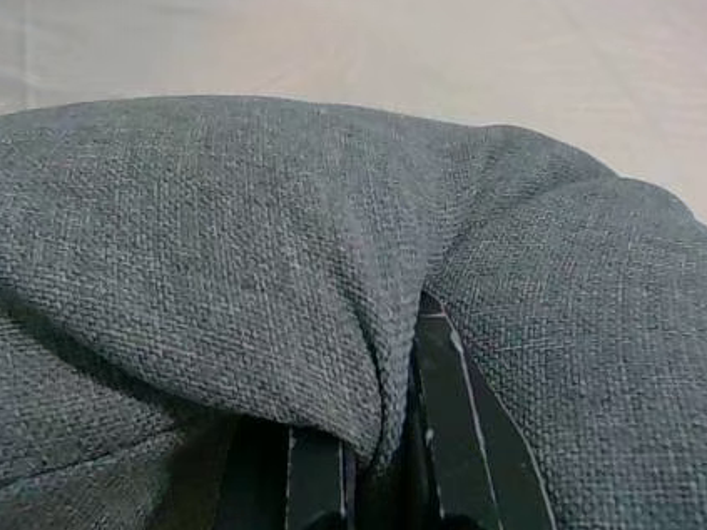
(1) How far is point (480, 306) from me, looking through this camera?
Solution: Around 10.0 centimetres.
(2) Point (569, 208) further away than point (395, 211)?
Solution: Yep.
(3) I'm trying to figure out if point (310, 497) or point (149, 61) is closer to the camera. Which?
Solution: Point (310, 497).
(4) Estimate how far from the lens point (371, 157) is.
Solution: Around 10.5 centimetres.
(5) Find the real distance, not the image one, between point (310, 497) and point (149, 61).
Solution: Around 60.4 centimetres.
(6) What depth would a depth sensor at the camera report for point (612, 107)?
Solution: Around 64.0 centimetres.
